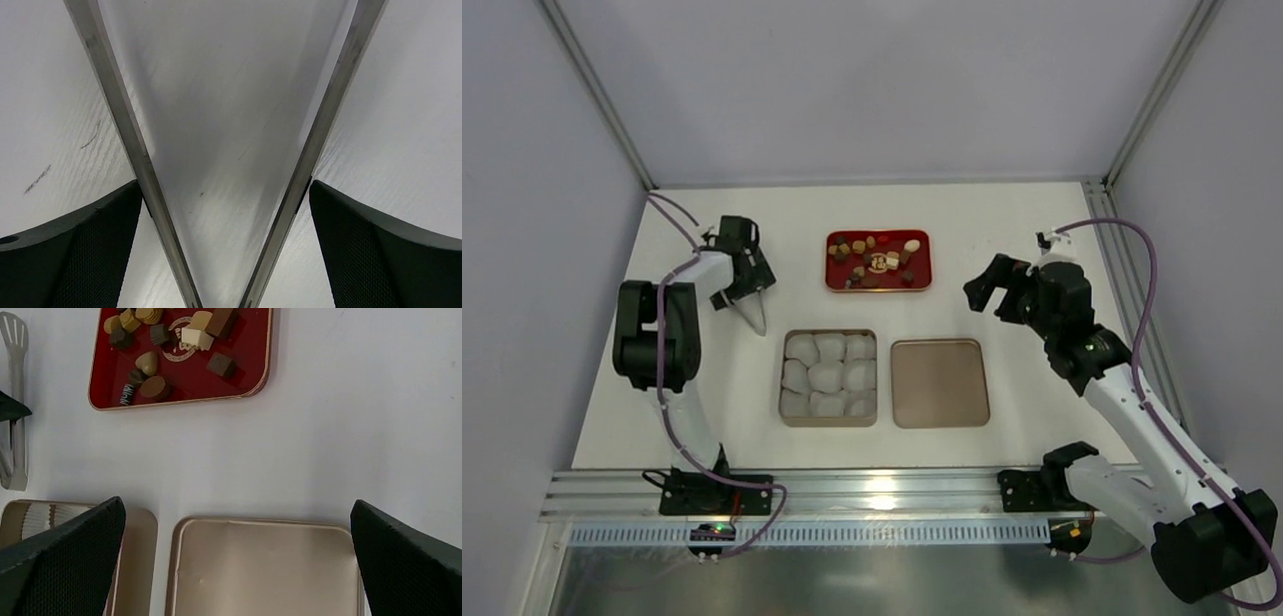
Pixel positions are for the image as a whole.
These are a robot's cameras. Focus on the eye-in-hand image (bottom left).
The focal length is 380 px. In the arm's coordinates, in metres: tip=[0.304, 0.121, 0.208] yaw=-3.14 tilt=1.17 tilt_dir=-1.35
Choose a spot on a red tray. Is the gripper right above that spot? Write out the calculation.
Red tray: pixel (247, 330)
Where the gripper would land: (343, 534)
Offset right in the picture ≈ -0.087 m
Offset up in the picture ≈ 0.213 m
Picture right, in the arm's axes = (cos(yaw), sin(yaw)) = (cos(-3.14), sin(-3.14)) = (-1.000, -0.002)
Picture up, in the arm's axes = (-sin(yaw), cos(yaw)) = (0.002, -1.000)
Move = offset right × picture right + offset up × picture up = -0.087 × (-1.000, -0.002) + 0.213 × (0.002, -1.000) = (0.087, -0.213) m
Target = tip + move = (0.304, 0.121) + (0.087, -0.213) = (0.391, -0.092) m
Length of the move = √(0.087² + (-0.213)²) = 0.230 m
Lined up (within 0.02 m)? 0.230 ≥ 0.02, so no
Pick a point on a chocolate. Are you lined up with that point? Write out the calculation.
Chocolate: pixel (189, 330)
Where the gripper would land: (343, 534)
Offset right in the picture ≈ -0.142 m
Offset up in the picture ≈ 0.213 m
Picture right, in the arm's axes = (cos(yaw), sin(yaw)) = (cos(-3.14), sin(-3.14)) = (-1.000, -0.002)
Picture up, in the arm's axes = (-sin(yaw), cos(yaw)) = (0.002, -1.000)
Move = offset right × picture right + offset up × picture up = -0.142 × (-1.000, -0.002) + 0.213 × (0.002, -1.000) = (0.142, -0.213) m
Target = tip + move = (0.304, 0.121) + (0.142, -0.213) = (0.446, -0.092) m
Length of the move = √(0.142² + (-0.213)²) = 0.256 m
Lined up (within 0.02 m)? 0.256 ≥ 0.02, so no
